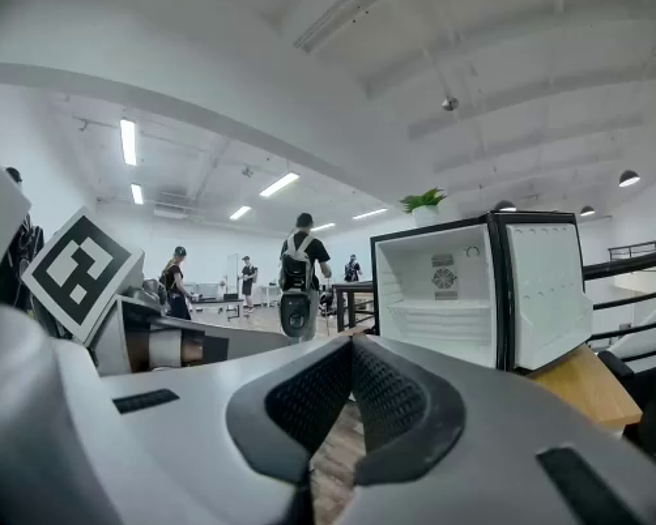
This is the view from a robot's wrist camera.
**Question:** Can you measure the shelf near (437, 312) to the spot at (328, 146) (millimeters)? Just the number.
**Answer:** 1724

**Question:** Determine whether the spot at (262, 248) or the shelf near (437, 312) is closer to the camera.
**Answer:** shelf near (437, 312)

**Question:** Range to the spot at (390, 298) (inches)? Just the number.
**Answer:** 28

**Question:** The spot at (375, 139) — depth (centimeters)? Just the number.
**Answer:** 226

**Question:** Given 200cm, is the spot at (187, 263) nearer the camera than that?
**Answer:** no

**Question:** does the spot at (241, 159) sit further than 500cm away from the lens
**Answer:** no

